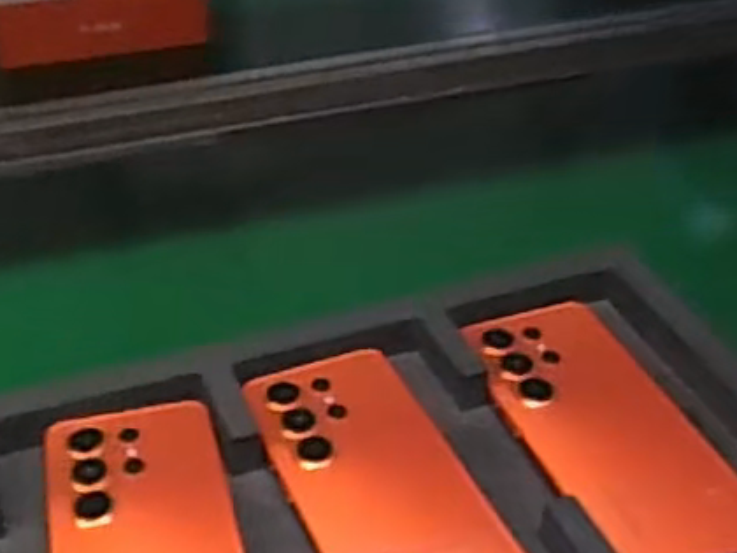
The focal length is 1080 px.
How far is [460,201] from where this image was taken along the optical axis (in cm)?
234.1

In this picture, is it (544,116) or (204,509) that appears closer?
(204,509)

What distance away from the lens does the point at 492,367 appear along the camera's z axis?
21.29 inches

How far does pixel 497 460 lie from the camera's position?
512 mm

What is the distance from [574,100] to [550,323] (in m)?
1.50

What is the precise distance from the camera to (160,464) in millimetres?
484

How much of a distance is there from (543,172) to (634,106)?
0.32 meters

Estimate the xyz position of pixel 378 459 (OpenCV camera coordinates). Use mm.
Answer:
(4, 83, 492)

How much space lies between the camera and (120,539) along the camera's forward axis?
0.45 meters

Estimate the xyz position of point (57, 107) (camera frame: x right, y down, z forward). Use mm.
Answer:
(-253, -137, 862)

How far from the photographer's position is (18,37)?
3.000 feet

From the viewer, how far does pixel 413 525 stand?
46.2 centimetres

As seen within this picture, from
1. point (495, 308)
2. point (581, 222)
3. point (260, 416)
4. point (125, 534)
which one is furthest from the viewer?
point (581, 222)

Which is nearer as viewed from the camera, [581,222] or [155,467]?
[155,467]

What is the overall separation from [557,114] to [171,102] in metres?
1.30

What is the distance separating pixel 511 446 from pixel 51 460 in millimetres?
212

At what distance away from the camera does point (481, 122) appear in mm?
2259

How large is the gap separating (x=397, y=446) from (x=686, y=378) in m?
0.16

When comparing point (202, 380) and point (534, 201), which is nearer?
point (202, 380)

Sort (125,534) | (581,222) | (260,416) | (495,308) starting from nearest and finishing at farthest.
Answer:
1. (125,534)
2. (260,416)
3. (495,308)
4. (581,222)

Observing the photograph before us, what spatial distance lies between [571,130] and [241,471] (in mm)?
1645

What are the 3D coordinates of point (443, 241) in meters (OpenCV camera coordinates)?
(0.166, -0.079, 2.434)

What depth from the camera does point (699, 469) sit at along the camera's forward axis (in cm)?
49.1
